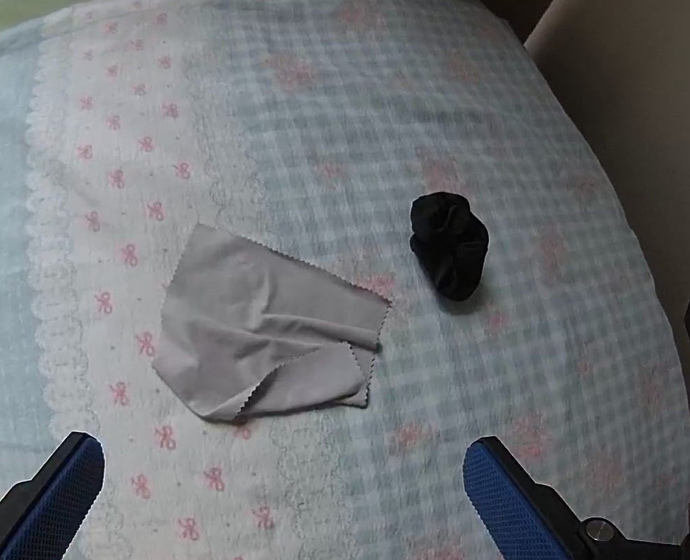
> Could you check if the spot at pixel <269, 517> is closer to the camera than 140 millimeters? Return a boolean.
false
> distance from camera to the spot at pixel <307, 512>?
approximately 242 millimeters
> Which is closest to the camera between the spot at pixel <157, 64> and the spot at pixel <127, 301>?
the spot at pixel <127, 301>
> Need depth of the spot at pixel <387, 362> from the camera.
approximately 283 millimeters
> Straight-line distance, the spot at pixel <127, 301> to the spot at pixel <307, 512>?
approximately 180 millimeters
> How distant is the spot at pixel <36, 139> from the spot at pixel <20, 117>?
approximately 38 millimeters
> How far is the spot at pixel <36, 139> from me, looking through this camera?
approximately 269 millimeters
